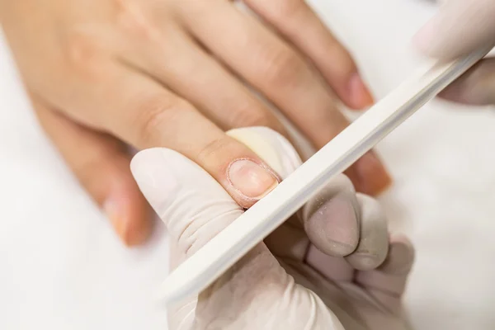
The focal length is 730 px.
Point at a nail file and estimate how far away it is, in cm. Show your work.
Position in the image: (309, 178)
Edge pixels: (161, 299), (490, 47)
Apparent size = √((490 − 161)² + (299 − 47)²) = 414 px
Actual size ≈ 12.5 cm
Distance = focal length × actual size / apparent size = 730 × 12.5 / 414 = 22.0 cm
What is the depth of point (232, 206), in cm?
24.8
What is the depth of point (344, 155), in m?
0.22
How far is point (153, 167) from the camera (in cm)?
25.3
